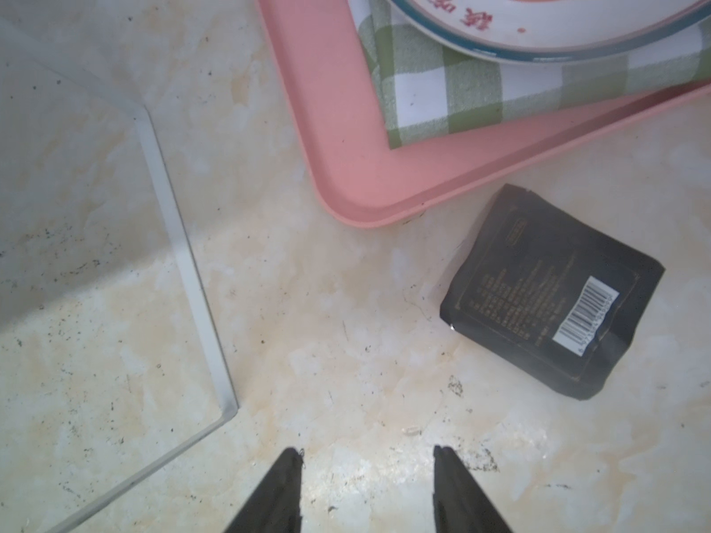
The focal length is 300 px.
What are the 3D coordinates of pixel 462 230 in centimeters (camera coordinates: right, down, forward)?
(5.9, -1.8, 16.1)

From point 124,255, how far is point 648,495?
1.094 feet

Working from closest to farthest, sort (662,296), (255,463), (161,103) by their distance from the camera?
(662,296) < (255,463) < (161,103)

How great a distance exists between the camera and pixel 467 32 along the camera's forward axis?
5.36 inches

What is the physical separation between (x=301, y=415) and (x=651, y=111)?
231 mm

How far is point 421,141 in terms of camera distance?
165 millimetres

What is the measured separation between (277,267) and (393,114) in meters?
0.10

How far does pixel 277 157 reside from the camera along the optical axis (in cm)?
18.9

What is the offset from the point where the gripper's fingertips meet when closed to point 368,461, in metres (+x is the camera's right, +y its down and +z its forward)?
(0.003, 0.050, 0.076)

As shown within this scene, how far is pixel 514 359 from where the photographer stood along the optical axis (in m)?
0.15

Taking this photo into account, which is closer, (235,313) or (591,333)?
(591,333)

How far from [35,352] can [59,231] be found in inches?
3.42

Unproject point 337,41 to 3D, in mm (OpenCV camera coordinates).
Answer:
(-9, -117, 176)

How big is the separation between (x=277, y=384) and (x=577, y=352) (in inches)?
6.57

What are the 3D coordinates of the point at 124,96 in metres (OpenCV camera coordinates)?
(-0.154, -0.105, 0.213)

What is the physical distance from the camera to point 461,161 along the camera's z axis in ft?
0.52

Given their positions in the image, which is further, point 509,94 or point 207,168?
point 207,168

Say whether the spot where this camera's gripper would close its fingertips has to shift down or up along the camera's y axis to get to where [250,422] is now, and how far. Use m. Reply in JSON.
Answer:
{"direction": "down", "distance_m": 0.036}

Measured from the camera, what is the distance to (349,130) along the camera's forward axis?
0.17 metres

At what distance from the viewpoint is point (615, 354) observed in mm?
138

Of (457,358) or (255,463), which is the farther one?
(255,463)

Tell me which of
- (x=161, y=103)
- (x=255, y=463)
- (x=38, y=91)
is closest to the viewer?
(x=255, y=463)

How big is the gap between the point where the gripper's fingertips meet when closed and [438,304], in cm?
8.9

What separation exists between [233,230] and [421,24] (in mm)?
144

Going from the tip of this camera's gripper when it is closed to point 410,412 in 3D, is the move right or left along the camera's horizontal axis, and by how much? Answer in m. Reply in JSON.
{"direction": "right", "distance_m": 0.026}

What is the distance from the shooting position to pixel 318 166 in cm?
17.7

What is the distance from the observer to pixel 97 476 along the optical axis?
0.21 metres
